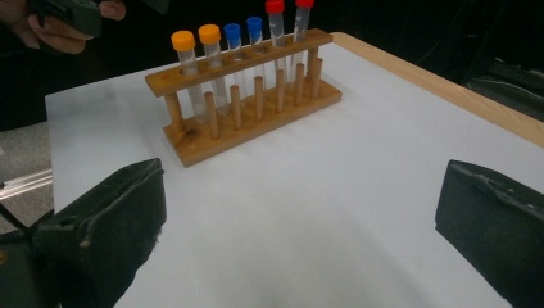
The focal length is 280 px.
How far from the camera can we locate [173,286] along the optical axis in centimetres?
21.8

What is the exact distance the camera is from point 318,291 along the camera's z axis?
214mm

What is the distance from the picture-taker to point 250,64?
0.320 m

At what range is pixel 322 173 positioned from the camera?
304 mm

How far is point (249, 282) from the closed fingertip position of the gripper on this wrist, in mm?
147

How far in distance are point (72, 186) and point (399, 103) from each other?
0.425 meters

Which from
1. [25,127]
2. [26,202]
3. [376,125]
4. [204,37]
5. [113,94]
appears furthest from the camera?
[25,127]

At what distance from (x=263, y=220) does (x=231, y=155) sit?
0.096 m

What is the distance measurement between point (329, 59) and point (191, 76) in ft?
0.980

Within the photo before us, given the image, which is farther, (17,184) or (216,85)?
(17,184)

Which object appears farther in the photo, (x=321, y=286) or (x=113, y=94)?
(x=113, y=94)

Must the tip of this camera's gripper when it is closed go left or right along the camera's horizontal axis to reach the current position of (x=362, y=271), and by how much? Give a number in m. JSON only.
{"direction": "right", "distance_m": 0.065}

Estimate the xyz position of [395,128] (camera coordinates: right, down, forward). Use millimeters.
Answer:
(161, -32, 360)

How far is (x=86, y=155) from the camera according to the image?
0.329 metres

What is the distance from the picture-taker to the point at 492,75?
172.5 centimetres

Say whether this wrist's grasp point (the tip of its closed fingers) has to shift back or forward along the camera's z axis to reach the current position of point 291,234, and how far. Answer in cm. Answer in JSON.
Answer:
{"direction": "forward", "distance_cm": 13.9}

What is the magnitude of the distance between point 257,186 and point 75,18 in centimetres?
21.0

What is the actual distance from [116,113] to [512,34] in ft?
7.222

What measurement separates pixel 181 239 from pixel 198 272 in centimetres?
3.6

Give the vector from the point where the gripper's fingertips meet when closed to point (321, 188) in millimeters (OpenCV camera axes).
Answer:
(43, 29, 177)

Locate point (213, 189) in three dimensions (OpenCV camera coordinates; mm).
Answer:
(-60, 37, 290)

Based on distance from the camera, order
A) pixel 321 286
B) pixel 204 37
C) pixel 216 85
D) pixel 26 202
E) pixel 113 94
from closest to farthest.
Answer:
1. pixel 321 286
2. pixel 204 37
3. pixel 216 85
4. pixel 113 94
5. pixel 26 202

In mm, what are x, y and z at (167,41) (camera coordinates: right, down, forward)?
(-430, -463, 1149)

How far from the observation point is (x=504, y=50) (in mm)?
1735

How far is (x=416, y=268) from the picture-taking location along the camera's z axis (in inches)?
8.92

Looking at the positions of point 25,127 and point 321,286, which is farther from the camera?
point 25,127

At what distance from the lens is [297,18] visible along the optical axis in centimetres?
34.7
